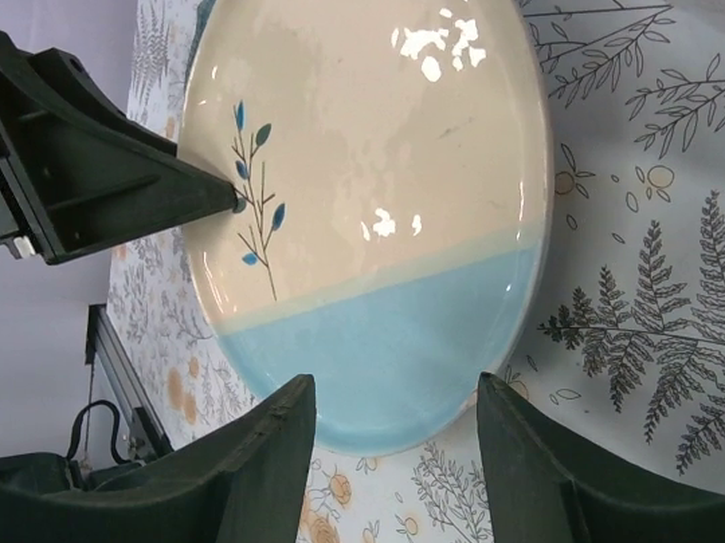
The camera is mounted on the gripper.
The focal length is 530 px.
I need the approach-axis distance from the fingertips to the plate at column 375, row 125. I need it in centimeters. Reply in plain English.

The fingertips would draw level with the plate at column 375, row 125 after a forward move of 9 centimeters.

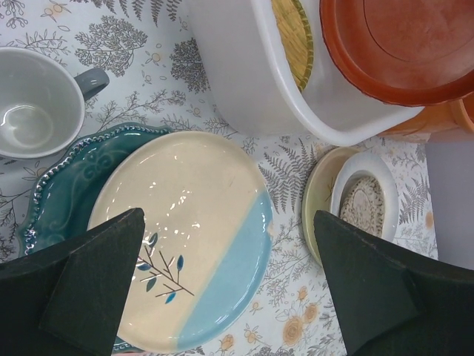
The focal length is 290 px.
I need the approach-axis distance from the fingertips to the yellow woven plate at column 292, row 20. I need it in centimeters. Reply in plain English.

The fingertips would draw level with the yellow woven plate at column 292, row 20 after a forward move of 35 centimeters.

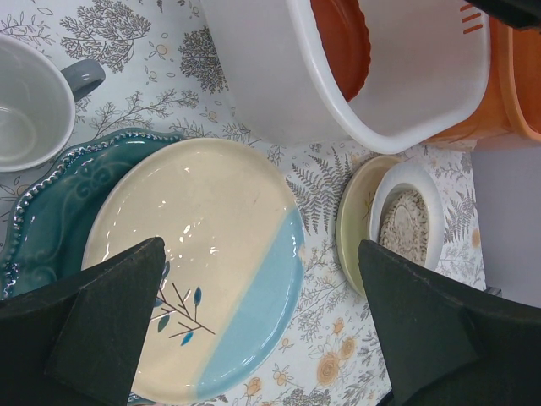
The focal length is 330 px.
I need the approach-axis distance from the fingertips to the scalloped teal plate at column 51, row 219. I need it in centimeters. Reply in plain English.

The fingertips would draw level with the scalloped teal plate at column 51, row 219 after a forward move of 4 centimeters.

